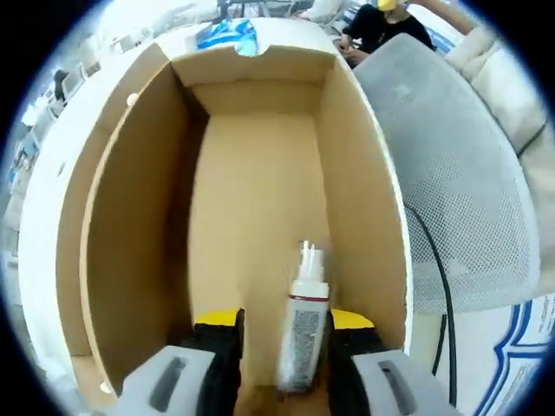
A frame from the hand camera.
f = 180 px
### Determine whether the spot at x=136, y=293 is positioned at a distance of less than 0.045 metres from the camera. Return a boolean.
False

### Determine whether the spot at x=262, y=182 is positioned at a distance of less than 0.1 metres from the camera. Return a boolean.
False

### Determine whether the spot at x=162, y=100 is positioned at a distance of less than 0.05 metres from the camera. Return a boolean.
False

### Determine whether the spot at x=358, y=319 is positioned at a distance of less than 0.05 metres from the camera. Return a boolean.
False

